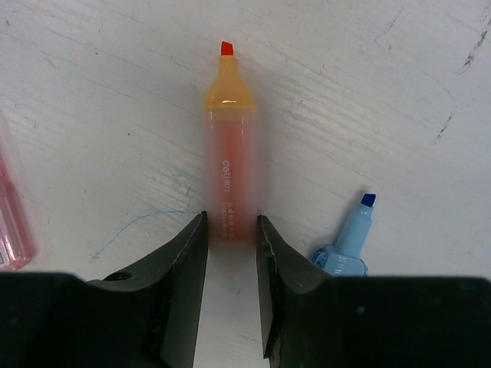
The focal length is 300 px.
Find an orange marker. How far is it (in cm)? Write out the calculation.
Pixel: (228, 153)
Opposite edges: (229, 42), (233, 240)
Span in pixels = sqrt((233 - 229)^2 + (240 - 42)^2) = 198 px
Real span ≈ 8.6 cm
Depth = focal length * real span / span in pixels = 300 * 8.6 / 198 = 13.0 cm
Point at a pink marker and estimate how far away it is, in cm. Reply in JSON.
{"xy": [11, 231], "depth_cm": 14.4}
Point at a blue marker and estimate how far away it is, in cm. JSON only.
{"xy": [349, 241], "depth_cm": 14.3}
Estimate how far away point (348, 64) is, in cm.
13.1
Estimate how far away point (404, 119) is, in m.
0.137
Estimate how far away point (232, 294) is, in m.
0.161
